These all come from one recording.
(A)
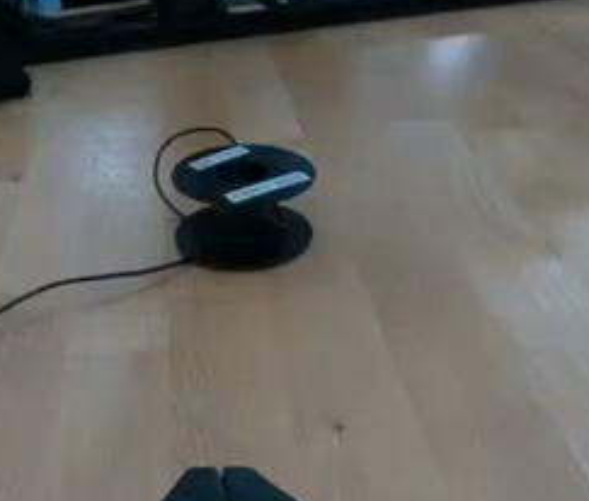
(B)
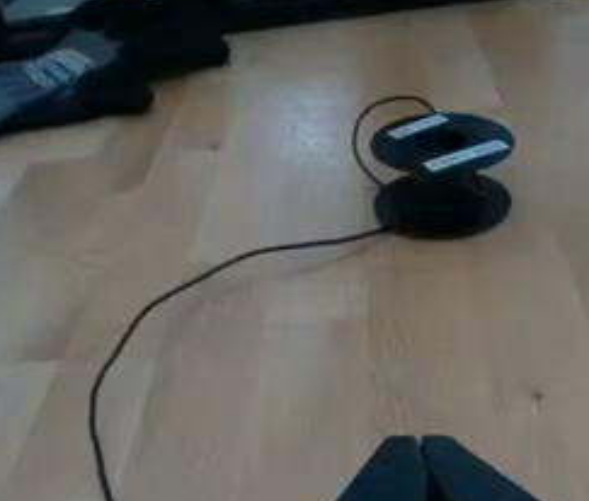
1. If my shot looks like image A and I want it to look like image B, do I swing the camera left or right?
left
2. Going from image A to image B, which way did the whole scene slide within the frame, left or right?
right
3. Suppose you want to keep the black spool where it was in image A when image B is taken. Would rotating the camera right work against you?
no
